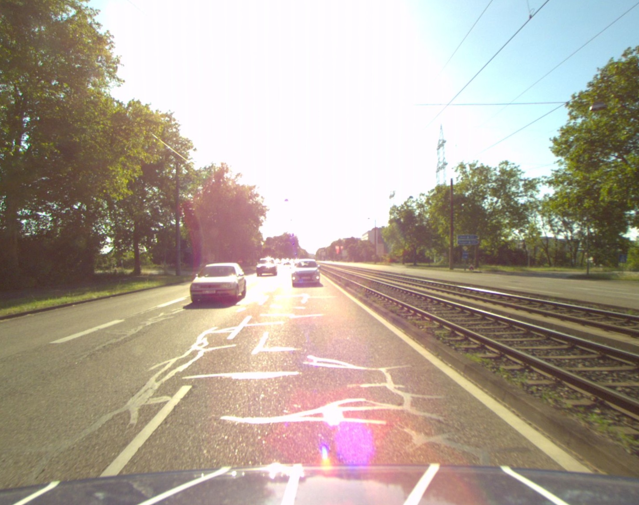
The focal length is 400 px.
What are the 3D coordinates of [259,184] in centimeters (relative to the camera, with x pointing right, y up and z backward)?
(-1159, 1275, -7565)

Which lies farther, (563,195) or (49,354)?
(563,195)

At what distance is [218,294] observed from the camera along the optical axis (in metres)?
14.2

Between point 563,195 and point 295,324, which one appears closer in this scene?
point 295,324

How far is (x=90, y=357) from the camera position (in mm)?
7024

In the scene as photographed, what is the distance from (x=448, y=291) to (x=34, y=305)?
1752 cm

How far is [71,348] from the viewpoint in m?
7.74

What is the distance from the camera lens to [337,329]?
9311 millimetres

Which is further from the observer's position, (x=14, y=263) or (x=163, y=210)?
(x=163, y=210)

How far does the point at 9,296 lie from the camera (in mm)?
19042

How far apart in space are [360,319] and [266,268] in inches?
1076

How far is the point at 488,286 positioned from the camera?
22.3 metres

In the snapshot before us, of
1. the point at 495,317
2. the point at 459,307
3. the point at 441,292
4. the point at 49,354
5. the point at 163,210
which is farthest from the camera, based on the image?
the point at 163,210

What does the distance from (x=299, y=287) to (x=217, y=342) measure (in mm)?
14248

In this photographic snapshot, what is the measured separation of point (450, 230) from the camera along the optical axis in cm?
5221

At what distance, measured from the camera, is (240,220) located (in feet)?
203

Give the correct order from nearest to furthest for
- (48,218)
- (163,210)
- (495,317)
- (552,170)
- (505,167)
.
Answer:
1. (495,317)
2. (48,218)
3. (552,170)
4. (163,210)
5. (505,167)

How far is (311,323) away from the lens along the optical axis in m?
10.1

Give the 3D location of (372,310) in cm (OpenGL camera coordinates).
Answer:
(148, -168, -1168)

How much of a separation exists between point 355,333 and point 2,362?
6659 millimetres

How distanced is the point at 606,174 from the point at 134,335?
98.5 ft

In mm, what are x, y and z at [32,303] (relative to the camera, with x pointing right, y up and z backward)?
(-10857, -1934, -14605)

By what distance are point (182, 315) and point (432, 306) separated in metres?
8.32
